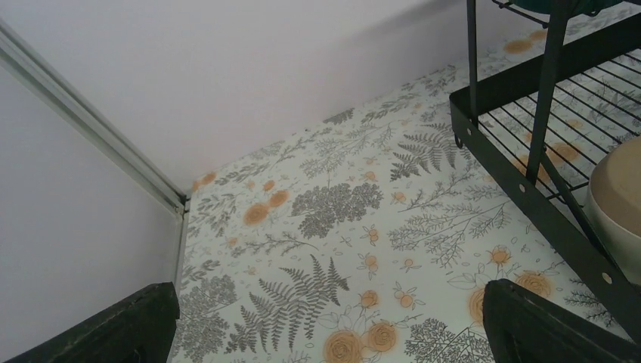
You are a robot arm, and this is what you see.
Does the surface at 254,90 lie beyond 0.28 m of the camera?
yep
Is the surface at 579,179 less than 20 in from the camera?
yep
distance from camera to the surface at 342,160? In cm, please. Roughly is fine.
It's 50 cm away.
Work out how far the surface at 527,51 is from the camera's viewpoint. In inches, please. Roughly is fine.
I'd estimate 20 in.
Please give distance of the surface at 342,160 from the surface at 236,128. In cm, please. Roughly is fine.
roughly 20 cm
